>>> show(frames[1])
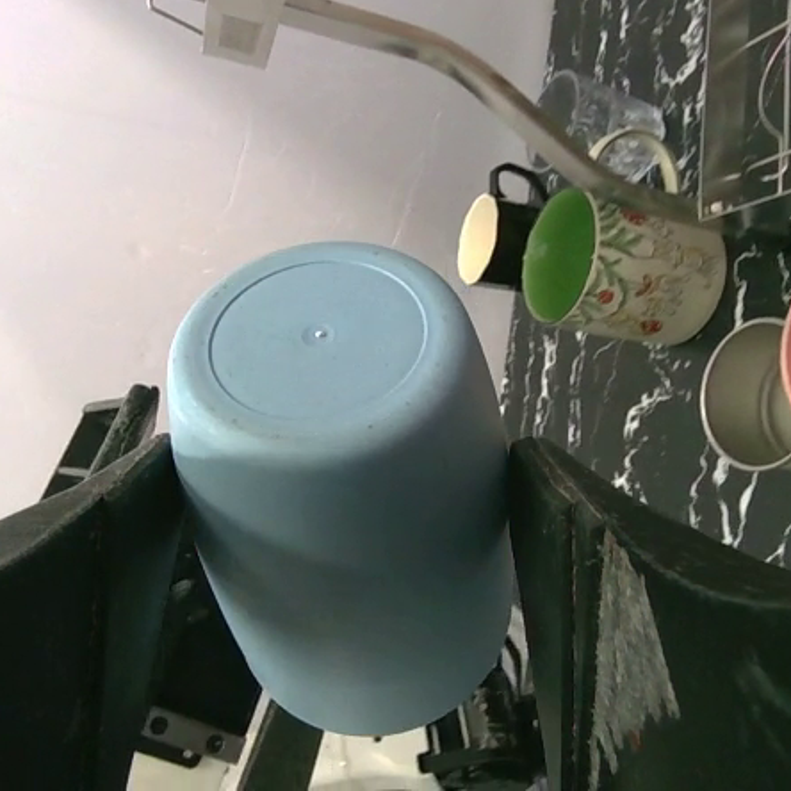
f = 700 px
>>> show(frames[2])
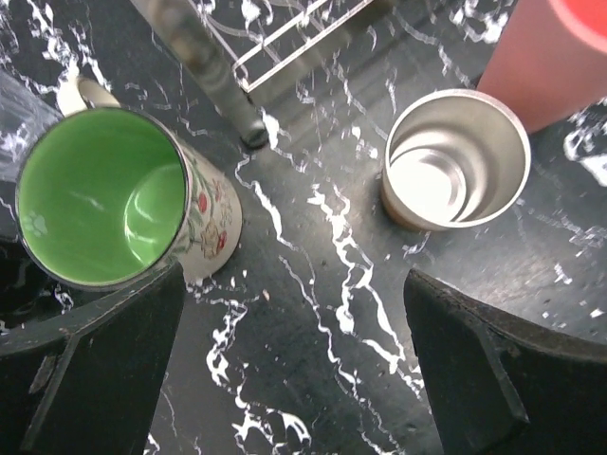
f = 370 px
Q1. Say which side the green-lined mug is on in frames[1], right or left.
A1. right

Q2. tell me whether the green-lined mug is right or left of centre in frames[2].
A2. left

